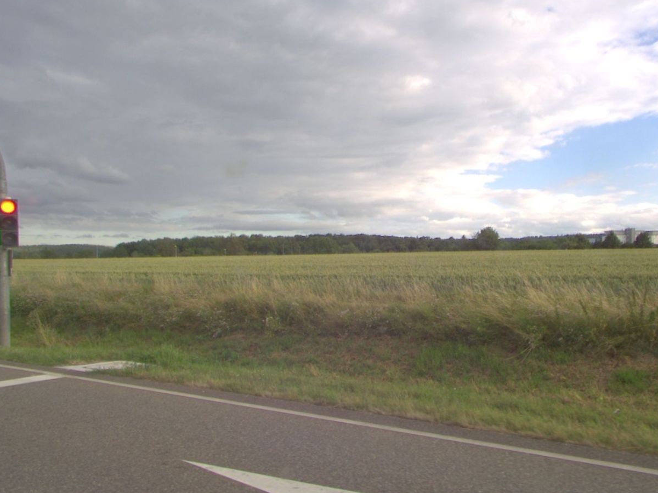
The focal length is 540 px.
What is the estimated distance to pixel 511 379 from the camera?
8480 millimetres

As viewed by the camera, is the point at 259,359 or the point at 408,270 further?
the point at 408,270

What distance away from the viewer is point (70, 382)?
27.2 ft

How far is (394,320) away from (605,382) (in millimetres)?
4304

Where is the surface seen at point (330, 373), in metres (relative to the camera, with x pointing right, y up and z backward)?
(0.03, -2.30, -10.04)

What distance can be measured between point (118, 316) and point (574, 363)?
12.5 m

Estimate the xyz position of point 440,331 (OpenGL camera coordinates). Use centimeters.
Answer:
(217, -159, -1025)

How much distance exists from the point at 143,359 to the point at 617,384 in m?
8.72

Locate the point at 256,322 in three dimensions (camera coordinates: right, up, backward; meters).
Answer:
(-1.73, -1.78, -13.10)

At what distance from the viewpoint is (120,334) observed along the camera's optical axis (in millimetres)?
15005

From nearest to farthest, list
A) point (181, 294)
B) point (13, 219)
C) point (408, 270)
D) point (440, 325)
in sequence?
point (440, 325) → point (13, 219) → point (181, 294) → point (408, 270)

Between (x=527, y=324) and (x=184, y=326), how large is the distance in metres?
8.90

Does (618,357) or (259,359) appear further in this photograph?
(259,359)

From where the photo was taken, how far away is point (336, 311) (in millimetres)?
12122

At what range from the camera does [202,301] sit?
1461cm

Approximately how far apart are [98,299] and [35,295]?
357 centimetres

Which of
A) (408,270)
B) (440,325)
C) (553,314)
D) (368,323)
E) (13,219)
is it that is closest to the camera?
(553,314)

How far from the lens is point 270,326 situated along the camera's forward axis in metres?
12.5

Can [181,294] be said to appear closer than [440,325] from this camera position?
No

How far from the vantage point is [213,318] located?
45.2ft

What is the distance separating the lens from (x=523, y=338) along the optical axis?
30.3ft

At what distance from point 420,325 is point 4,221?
10.0 metres

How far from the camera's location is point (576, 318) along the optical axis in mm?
9166
